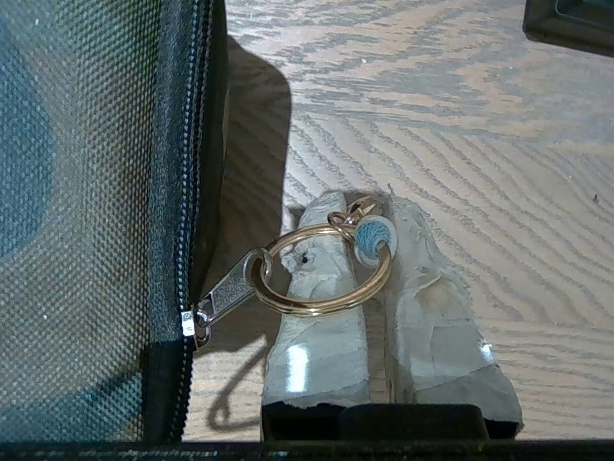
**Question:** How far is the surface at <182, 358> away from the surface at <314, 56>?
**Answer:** 23.0cm

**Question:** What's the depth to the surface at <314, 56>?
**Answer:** 27.4cm

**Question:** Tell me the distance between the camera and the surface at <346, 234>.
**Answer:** 9.8cm

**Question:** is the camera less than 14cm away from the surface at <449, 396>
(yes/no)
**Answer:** Yes

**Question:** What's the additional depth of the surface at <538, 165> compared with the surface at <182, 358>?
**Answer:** 19.7cm

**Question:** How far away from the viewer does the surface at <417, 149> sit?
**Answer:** 28.6cm

